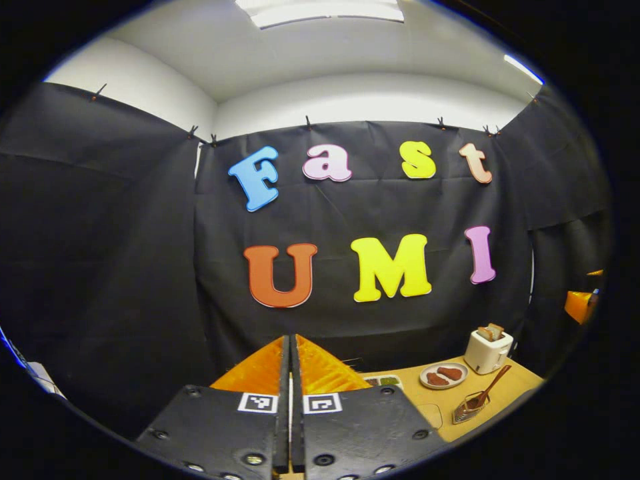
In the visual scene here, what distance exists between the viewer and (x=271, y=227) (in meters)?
0.878

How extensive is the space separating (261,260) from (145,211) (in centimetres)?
53.4

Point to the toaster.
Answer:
(488,350)

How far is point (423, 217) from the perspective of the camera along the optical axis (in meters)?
0.855

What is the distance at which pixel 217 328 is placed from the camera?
785 millimetres

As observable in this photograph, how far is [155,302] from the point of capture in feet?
1.969

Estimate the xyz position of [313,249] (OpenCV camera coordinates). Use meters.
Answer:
(-0.025, 0.044, 0.849)

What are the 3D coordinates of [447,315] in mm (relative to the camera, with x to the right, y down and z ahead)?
(573, 373, 769)

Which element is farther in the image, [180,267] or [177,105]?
[177,105]

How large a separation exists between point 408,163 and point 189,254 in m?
1.101

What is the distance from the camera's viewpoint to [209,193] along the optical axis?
89.6 cm

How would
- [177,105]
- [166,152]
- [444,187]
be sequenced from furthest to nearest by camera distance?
[177,105] > [444,187] > [166,152]

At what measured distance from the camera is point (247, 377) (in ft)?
0.269

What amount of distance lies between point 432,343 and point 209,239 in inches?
45.14

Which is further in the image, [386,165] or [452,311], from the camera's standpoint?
[386,165]

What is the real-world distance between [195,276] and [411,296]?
0.933 metres

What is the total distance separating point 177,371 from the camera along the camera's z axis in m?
0.577

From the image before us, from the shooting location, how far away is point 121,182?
482 mm
